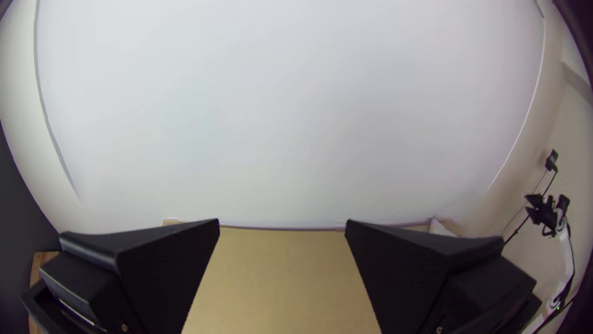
From the viewpoint of this photo, the spot at (320, 305) is 462 mm away.
The spot at (267, 137) has a depth from the camera of 450 mm.
The straight-line distance between the spot at (146, 20) and the spot at (320, 305) is 743 mm.
